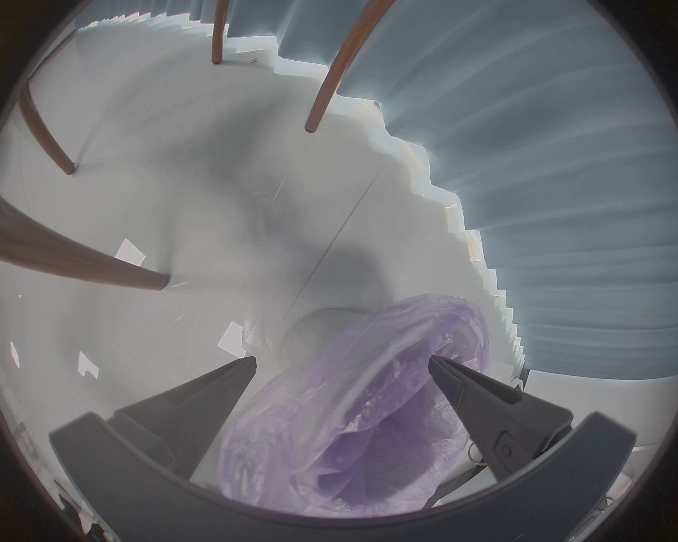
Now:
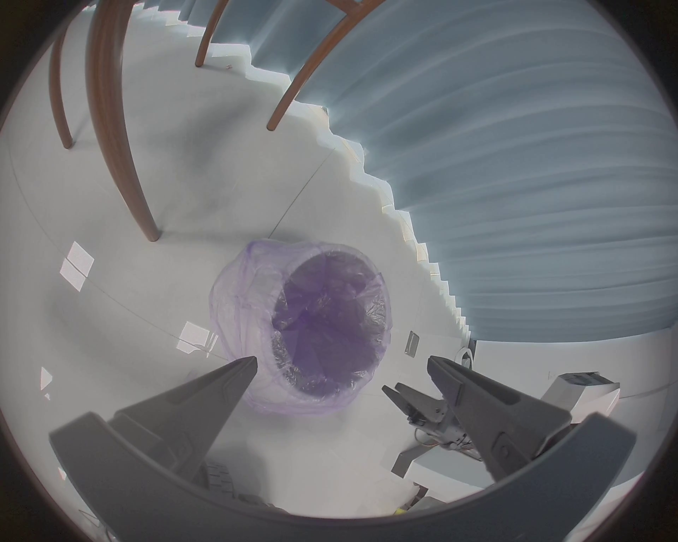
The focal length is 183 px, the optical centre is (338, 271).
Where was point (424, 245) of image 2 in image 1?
[494, 271]
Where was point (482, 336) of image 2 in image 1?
[536, 366]
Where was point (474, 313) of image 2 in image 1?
[534, 344]
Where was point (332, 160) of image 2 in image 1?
[390, 168]
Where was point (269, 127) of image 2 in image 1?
[308, 128]
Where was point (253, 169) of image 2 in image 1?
[288, 186]
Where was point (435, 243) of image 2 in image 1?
[507, 270]
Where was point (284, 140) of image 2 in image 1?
[328, 144]
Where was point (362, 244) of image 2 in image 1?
[426, 276]
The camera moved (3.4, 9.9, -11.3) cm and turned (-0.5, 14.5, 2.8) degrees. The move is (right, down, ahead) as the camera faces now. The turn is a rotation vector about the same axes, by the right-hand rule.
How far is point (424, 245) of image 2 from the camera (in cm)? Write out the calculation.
Match in image 1: (494, 271)
Lens distortion: too large to triangulate
Depth ≈ 98.6 cm
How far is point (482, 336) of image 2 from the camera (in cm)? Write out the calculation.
Match in image 1: (536, 366)
Lens distortion: too large to triangulate
Depth ≈ 159.2 cm
